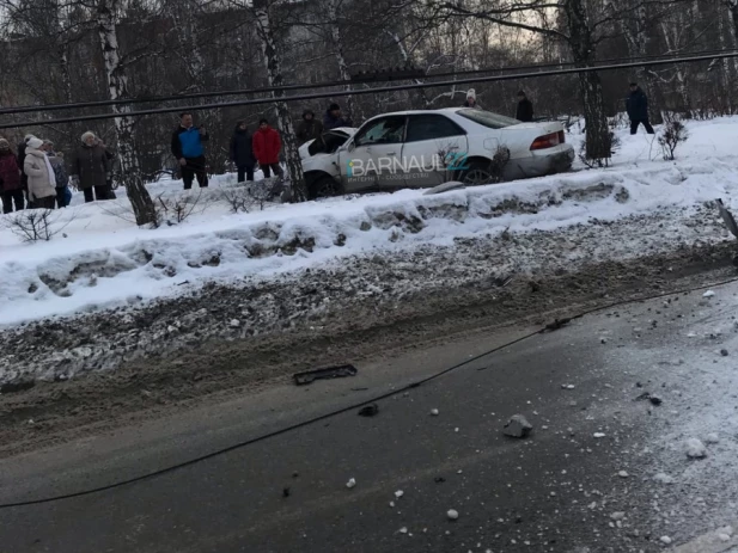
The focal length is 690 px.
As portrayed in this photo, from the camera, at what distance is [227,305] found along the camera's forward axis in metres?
6.77

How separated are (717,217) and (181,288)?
21.8 ft

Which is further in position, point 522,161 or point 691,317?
point 522,161

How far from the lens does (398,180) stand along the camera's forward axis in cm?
1191

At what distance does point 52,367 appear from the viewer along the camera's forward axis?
5.75 m

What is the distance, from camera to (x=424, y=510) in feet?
11.3

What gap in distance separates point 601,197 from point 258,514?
7.36 meters

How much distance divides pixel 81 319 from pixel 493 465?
14.3 feet

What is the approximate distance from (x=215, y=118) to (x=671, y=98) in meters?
23.6

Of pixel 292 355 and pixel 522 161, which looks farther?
pixel 522 161

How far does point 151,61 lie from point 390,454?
22.8 meters

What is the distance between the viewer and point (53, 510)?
3798 mm

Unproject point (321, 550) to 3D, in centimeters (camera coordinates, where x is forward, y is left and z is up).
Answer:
(322, 22, -128)

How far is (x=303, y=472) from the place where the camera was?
396 centimetres

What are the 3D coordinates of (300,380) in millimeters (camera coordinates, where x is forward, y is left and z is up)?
(5375, 533, -814)

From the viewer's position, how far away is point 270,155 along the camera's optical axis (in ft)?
50.6

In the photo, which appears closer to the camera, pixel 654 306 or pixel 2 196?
pixel 654 306

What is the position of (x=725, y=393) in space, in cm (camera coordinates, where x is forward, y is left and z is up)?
(430, -223, -73)

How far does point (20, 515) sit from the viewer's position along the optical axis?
12.4ft

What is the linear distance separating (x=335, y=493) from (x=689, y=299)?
4269mm

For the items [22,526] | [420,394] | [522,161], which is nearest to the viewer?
[22,526]

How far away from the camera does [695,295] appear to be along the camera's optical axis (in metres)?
6.48

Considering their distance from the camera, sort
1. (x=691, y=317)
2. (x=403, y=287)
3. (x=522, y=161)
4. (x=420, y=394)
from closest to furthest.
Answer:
(x=420, y=394), (x=691, y=317), (x=403, y=287), (x=522, y=161)
